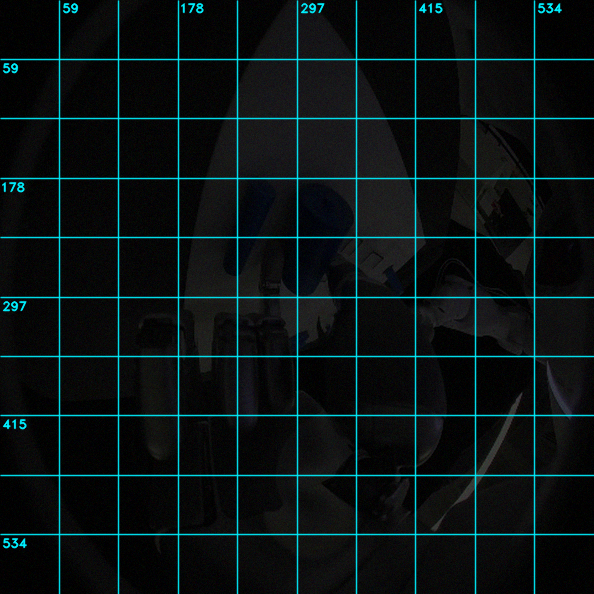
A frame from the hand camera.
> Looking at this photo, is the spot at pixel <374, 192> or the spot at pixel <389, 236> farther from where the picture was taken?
The spot at pixel <389, 236>
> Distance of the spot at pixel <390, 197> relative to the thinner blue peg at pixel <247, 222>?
13 centimeters
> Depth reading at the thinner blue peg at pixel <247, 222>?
8 centimeters
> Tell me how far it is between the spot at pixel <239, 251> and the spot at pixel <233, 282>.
4 centimeters
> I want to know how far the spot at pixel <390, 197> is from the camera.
12 centimeters
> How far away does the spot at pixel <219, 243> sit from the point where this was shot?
9 centimeters
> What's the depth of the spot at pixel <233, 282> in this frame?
12 centimeters
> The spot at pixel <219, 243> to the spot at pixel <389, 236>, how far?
18 centimeters
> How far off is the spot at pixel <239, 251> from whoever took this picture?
9 centimeters
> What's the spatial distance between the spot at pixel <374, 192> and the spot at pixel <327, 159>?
6 centimeters
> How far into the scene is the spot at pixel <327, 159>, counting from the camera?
8 centimeters
